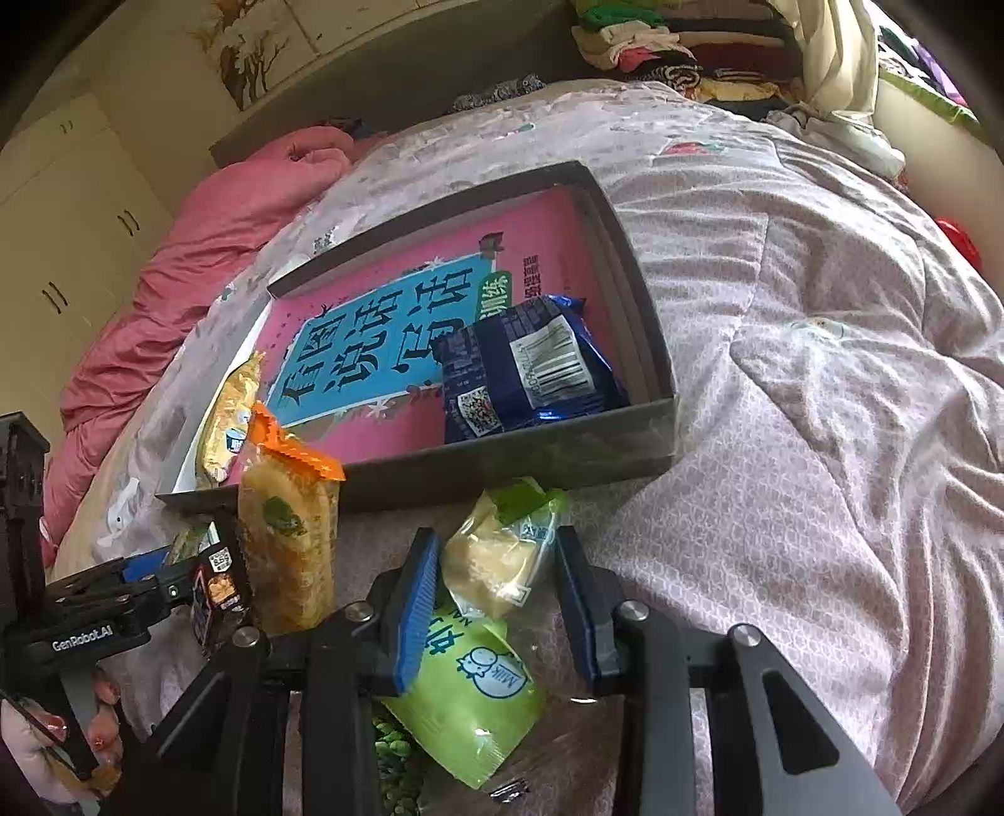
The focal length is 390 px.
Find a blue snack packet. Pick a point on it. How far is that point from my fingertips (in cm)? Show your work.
Where the fingertips would meet: pixel (500, 545), depth ~ 12.9 cm
Blue snack packet: pixel (524, 366), depth ~ 12.1 cm
Forward = object depth - fingertip depth = 12.1 - 12.9 = -0.8 cm
Right of the fingertips ~ 0.8 cm
Down from the fingertips ~ -5.9 cm
Distance = sqrt(forward**2 + right**2 + down**2) = sqrt((-0.8)**2 + 0.8**2 + (-5.9)**2) = 6.0 cm
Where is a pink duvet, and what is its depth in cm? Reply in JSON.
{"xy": [245, 202], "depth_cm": 54.4}
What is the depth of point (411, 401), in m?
0.17
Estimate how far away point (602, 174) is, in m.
0.27
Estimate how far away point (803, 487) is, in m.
0.09
